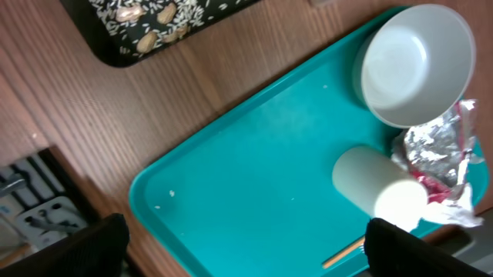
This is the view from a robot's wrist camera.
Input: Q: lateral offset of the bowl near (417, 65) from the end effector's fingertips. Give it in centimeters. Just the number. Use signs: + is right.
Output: 20.1
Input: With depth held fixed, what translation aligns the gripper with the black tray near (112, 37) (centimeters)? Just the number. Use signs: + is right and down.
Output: -14.1, -5.4
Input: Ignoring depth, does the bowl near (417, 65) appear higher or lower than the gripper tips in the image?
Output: higher
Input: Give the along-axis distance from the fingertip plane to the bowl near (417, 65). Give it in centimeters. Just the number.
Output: 23.2
